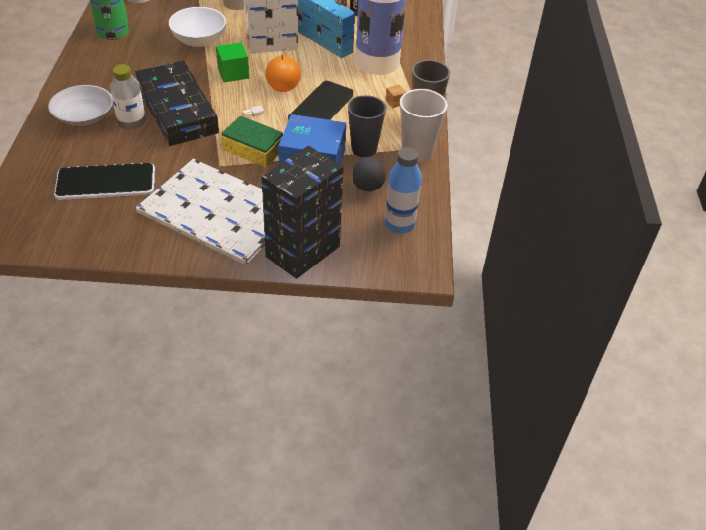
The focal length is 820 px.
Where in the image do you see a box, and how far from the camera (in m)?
(271, 6), 1.576 m

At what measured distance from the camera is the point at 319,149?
1.36 m

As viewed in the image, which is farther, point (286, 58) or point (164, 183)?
point (286, 58)

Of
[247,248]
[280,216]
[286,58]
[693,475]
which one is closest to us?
[280,216]

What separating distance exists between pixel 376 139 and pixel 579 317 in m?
0.46

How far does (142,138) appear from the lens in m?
1.45

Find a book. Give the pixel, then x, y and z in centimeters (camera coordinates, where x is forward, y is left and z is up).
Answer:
[210, 210], at (132.1, 22.7, 8.7)

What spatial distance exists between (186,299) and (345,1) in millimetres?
1040

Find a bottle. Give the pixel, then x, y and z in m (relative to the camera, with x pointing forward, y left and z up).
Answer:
[403,192], at (1.255, -0.077, 0.110)

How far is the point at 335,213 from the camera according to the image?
1226mm

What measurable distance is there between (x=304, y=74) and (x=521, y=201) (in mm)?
649

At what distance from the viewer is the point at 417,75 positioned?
1466 millimetres

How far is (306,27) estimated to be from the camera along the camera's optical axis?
1674 millimetres

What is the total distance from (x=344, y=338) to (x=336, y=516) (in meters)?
0.54

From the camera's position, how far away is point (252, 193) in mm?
1352

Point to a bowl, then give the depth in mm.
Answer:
(197, 26), 1685 mm

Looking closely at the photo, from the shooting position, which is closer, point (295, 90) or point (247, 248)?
point (247, 248)

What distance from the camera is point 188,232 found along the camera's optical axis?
50.65 inches

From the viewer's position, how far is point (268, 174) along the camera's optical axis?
1153mm

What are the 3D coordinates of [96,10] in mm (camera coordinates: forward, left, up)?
(1608, 501, 497)

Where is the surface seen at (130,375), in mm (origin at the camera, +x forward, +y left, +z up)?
(2218, 595, -296)
